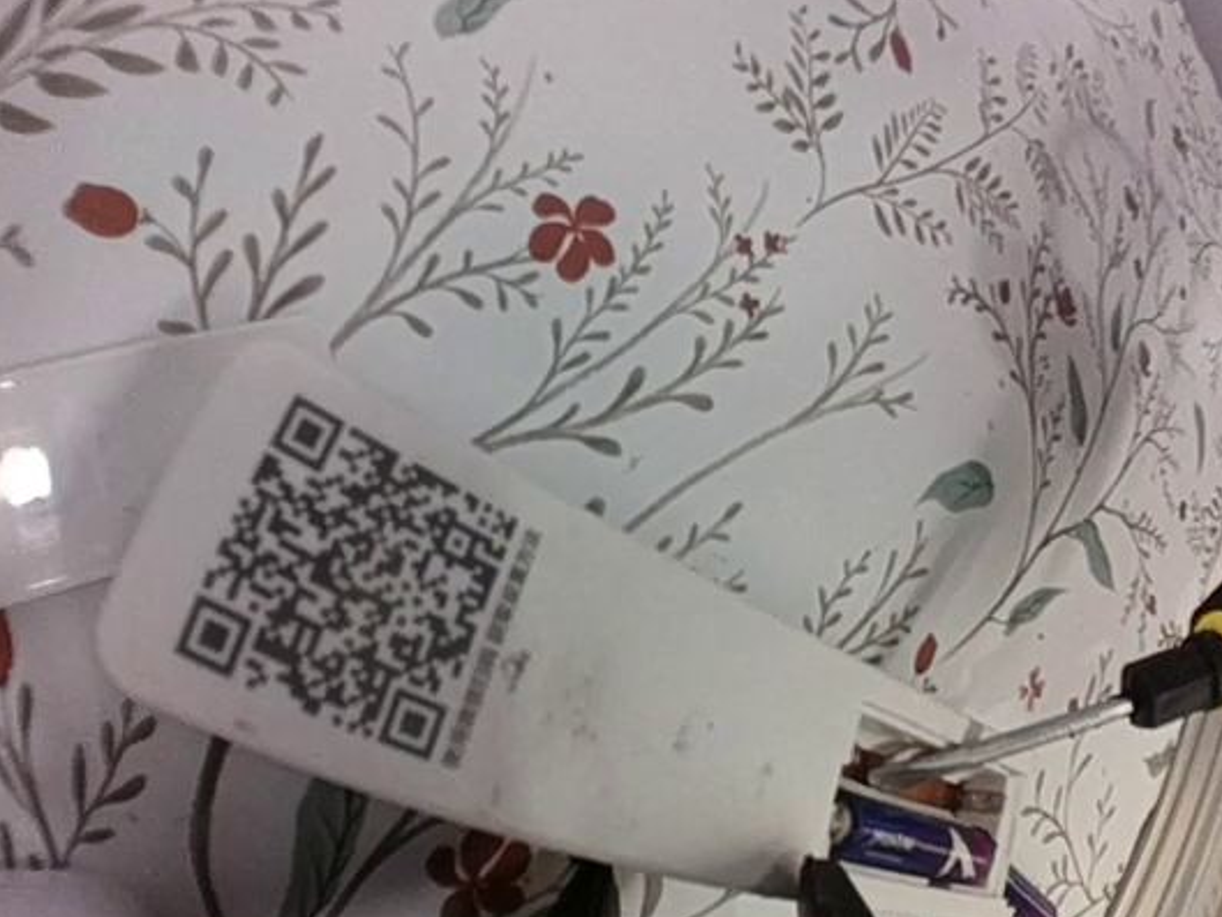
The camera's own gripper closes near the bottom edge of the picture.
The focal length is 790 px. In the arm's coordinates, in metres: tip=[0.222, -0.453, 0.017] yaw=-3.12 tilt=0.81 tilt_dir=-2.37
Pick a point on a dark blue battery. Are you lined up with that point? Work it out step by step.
Dark blue battery: pixel (881, 837)
Going straight down, the gripper lands at: (709, 891)
Gap right in the picture ≈ 0.028 m
Gap up in the picture ≈ 0.001 m
Picture right, in the arm's axes = (cos(yaw), sin(yaw)) = (cos(-3.12), sin(-3.12)) = (-1.000, -0.022)
Picture up, in the arm's axes = (-sin(yaw), cos(yaw)) = (0.022, -1.000)
Move = gap right * picture right + gap up * picture up = 0.028 * (-1.000, -0.022) + 0.001 * (0.022, -1.000) = (-0.028, -0.002) m
New position = tip + move = (0.222, -0.453) + (-0.028, -0.002) = (0.194, -0.455) m
Distance to move = sqrt((-0.028)^2 + (-0.002)^2) = 0.028 m
Lined up (within 0.02 m)? 0.028 >= 0.02, so no
